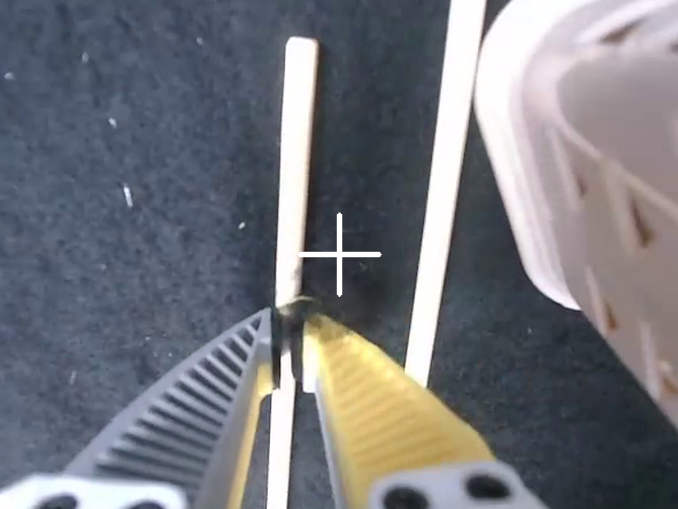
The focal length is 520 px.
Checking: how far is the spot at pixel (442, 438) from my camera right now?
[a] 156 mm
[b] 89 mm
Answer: [b]
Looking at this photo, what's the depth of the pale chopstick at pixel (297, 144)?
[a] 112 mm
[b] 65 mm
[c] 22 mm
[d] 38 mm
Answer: [a]
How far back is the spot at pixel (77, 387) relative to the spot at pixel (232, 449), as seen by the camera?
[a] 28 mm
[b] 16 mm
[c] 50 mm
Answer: [c]
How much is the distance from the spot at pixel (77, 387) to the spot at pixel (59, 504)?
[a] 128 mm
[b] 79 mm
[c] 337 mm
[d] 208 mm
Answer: [b]
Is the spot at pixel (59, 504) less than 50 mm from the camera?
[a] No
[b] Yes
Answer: [a]
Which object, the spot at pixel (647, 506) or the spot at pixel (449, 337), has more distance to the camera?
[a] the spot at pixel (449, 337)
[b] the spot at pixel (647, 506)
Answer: [b]
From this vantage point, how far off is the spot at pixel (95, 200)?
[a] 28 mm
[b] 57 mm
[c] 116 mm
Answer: [c]
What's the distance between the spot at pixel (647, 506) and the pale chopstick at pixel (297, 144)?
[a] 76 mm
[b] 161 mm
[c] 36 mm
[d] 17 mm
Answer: [b]
